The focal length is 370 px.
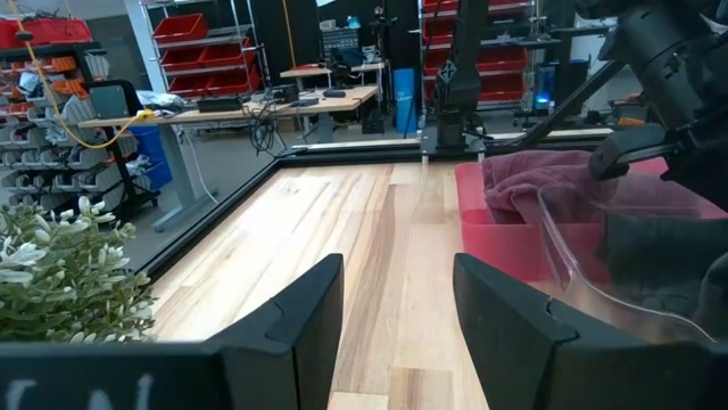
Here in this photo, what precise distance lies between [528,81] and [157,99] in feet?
10.17

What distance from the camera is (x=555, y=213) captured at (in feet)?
1.13

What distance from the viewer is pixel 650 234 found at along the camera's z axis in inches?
11.87

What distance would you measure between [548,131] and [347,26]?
315.8 cm

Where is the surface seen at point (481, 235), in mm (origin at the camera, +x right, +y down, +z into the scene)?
(110, 26, 355)

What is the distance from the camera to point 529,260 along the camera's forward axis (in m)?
0.36

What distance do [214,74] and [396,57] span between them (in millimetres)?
1755

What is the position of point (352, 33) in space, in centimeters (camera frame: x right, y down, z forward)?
(-14.1, -162.2, 341.4)

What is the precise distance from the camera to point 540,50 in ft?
11.12

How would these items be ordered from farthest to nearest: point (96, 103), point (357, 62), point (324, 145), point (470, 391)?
point (357, 62), point (96, 103), point (324, 145), point (470, 391)

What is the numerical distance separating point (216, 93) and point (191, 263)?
139.45 inches

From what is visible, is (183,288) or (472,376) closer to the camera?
(472,376)

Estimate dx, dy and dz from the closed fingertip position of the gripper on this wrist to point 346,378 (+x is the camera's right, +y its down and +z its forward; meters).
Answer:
(-0.026, 0.114, 0.176)

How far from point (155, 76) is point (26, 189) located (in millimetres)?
1720

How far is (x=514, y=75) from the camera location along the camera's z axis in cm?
344.7

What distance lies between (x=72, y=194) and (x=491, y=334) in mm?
2990

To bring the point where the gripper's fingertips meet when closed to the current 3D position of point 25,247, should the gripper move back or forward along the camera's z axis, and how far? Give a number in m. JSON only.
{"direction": "forward", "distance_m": 0.030}

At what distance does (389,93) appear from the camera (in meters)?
3.29

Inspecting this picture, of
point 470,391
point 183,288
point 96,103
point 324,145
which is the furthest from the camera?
point 96,103

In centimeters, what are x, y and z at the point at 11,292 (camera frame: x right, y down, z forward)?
(-13.0, 3.1, 13.3)

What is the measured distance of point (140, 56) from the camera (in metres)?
3.60

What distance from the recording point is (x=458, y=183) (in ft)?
1.56

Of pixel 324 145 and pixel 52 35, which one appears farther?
pixel 52 35

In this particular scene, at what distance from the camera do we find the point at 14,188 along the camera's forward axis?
2.38 metres

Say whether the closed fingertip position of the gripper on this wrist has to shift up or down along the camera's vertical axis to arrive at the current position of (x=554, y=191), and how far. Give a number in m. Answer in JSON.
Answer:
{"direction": "up", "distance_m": 0.034}

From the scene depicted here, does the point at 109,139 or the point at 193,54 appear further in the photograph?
the point at 193,54

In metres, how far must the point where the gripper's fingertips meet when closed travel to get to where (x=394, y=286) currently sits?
0.28
